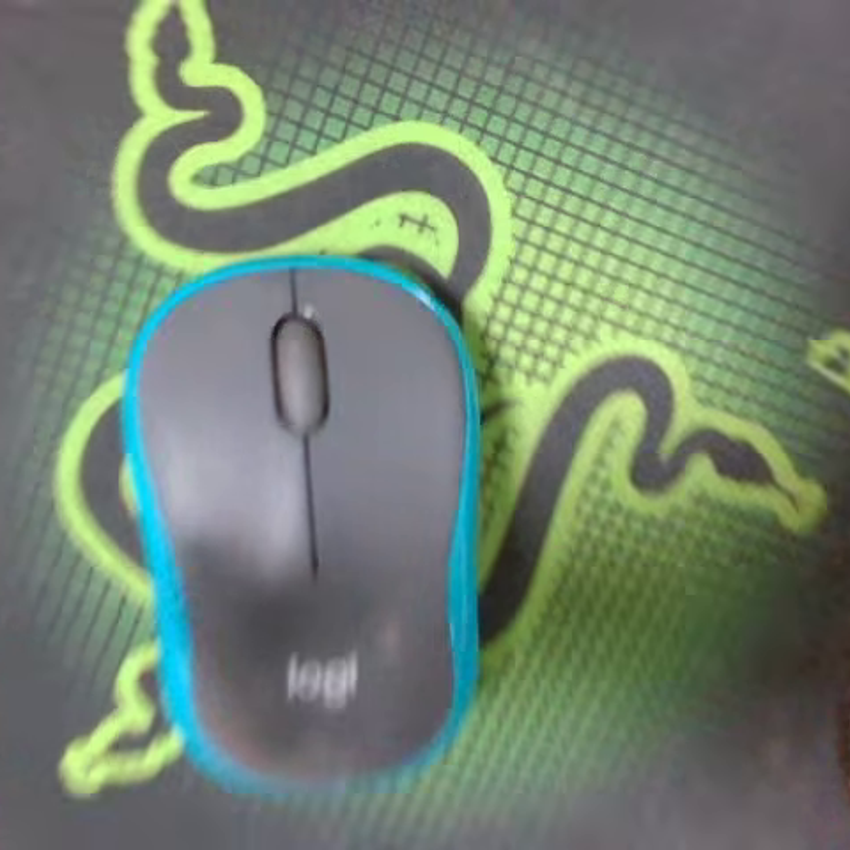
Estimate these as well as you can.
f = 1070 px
Say how far the tool tip is from the mouse at 305,521. Report lengths in centimeters.
4.3

